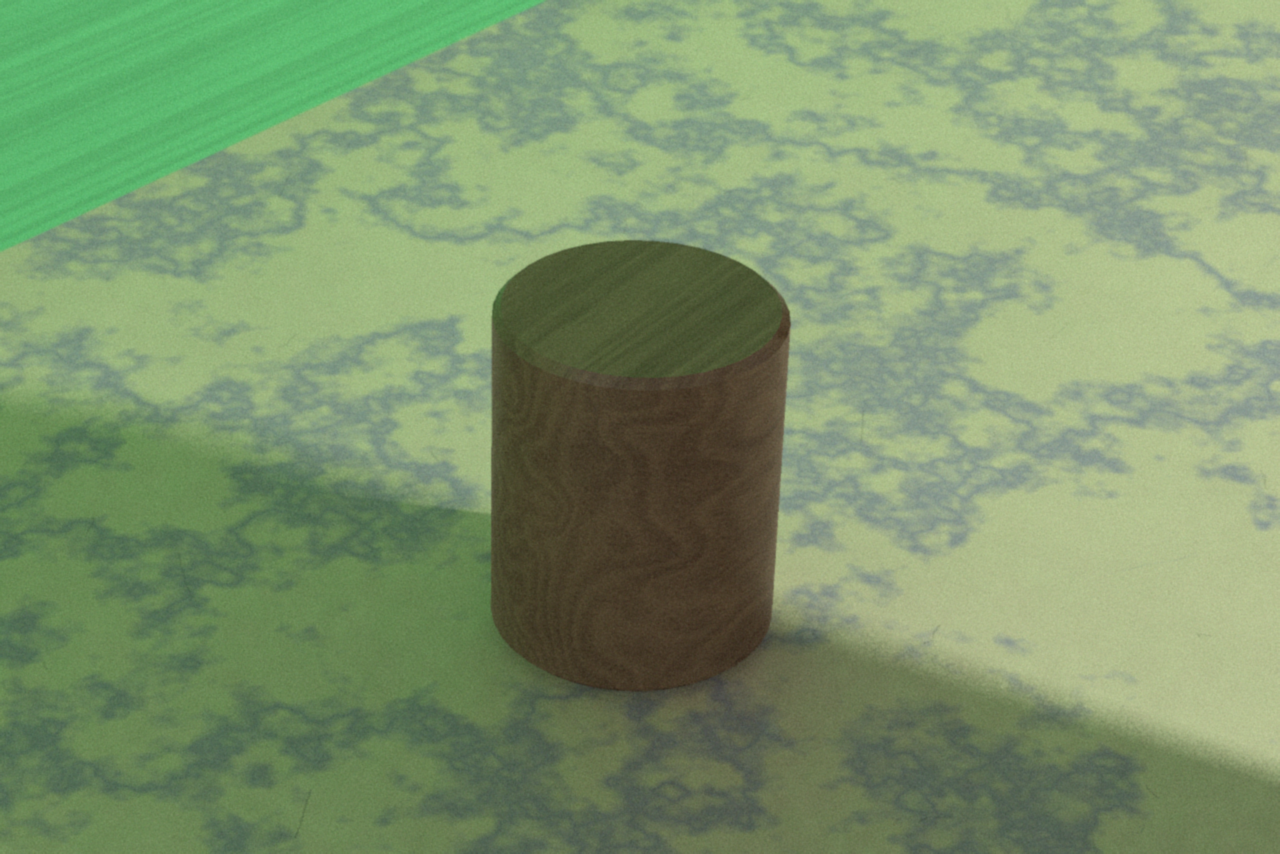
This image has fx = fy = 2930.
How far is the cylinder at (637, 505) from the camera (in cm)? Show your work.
True size ≈ 7.4 cm
Opposite edges: (635, 690), (642, 240)
Size in the image = sqrt((642 - 635)^2 + (690 - 240)^2) = 450 px
Distance = focal length * true size / size in the image = 2930 * 7.4 / 450 = 48.2 cm
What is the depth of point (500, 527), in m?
0.479
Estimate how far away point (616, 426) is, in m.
0.453
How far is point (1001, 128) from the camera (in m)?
0.667
